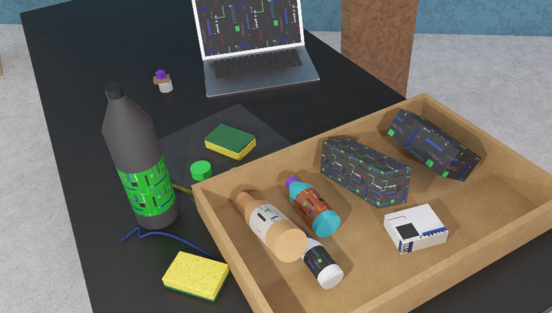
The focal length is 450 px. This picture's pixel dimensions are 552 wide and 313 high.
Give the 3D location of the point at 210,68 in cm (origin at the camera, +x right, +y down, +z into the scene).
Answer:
(-20.0, -26.8, 138.7)

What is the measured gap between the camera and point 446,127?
1.05m

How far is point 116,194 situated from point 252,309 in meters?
0.43

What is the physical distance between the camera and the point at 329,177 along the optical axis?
0.96m

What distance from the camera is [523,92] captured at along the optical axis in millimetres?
2418

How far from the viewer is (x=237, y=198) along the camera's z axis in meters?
0.93

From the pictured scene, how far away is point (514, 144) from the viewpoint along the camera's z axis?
2107 millimetres

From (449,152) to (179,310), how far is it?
1.918ft

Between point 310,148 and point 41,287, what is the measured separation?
128.5 centimetres

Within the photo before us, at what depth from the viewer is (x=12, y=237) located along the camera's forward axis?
1894 millimetres

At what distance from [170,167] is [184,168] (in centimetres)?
3.6

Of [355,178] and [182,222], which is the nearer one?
[355,178]

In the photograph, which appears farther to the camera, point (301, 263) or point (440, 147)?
point (440, 147)

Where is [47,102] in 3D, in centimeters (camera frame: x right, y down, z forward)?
(-67.0, -16.0, 133.1)

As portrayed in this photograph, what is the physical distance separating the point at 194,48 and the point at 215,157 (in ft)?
1.92

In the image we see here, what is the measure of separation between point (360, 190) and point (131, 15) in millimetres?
1324

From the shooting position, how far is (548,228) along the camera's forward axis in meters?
0.85

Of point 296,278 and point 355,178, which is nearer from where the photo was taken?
point 296,278

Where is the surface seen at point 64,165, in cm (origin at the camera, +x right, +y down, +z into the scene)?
(-51.5, 2.1, 110.3)

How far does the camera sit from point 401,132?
0.98m

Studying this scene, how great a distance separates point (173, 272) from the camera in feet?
2.65
